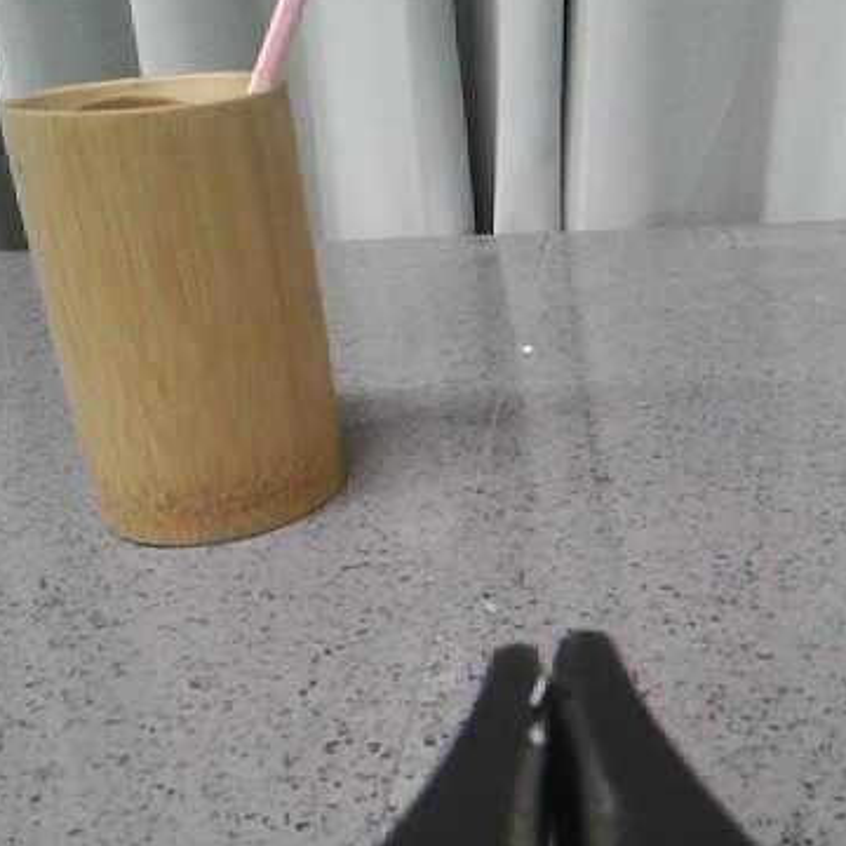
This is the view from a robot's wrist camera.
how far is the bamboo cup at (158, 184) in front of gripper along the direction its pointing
roughly 0.21 m
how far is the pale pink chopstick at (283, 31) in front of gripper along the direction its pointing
roughly 0.25 m
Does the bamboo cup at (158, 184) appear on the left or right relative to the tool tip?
left
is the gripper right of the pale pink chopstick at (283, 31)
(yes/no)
yes
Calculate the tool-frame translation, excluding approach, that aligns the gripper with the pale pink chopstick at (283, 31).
0.08 m left, 0.06 m up
